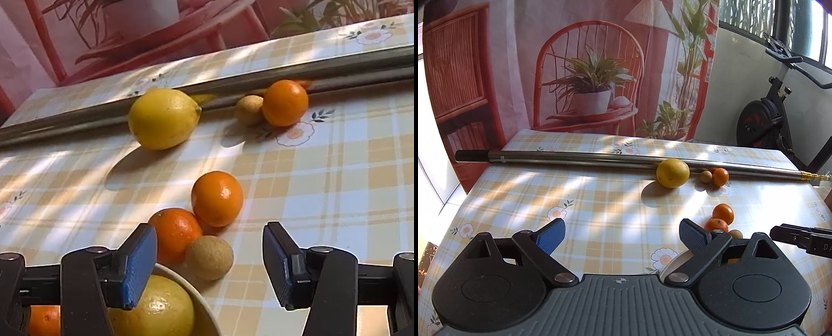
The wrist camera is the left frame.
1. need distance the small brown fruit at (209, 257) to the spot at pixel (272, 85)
Approx. 15.5 centimetres
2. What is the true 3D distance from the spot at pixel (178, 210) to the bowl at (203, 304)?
Approx. 7.6 centimetres
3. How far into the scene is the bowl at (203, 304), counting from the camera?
Approx. 19.3 centimetres
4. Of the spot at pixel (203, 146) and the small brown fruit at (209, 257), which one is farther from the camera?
The spot at pixel (203, 146)
